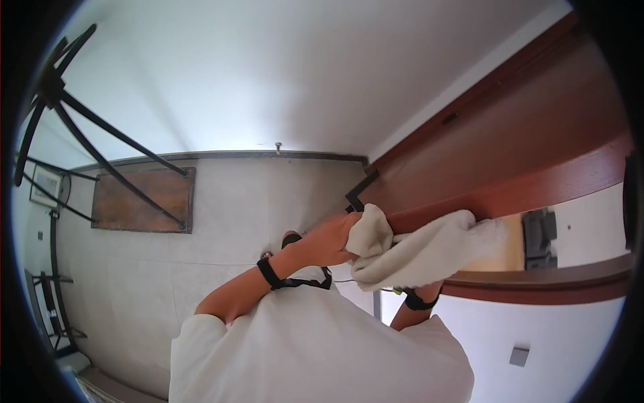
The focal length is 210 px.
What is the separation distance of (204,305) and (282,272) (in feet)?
0.587

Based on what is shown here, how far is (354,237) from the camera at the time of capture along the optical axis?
1.154 feet

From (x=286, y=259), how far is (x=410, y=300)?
9.64 inches

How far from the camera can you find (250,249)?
1.294 m

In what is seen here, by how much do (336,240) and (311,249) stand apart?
48 millimetres

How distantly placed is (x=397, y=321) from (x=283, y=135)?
1.253 metres

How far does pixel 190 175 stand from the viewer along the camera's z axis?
1.246 meters

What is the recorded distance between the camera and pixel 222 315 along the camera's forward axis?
32.0 cm

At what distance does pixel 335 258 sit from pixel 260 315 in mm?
177

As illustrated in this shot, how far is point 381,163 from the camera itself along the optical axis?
1.438 metres

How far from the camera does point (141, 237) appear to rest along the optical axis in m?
1.114

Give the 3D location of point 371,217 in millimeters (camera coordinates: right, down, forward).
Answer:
(80, 25, 356)

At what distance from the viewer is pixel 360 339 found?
25.0cm

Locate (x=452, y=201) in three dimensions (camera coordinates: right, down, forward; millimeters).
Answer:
(161, -3, 227)

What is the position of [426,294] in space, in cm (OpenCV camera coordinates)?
(17.4, 15.6, 29.8)

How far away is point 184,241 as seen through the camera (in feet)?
3.892

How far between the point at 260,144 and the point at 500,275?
154.8cm

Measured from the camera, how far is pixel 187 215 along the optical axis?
1204 mm
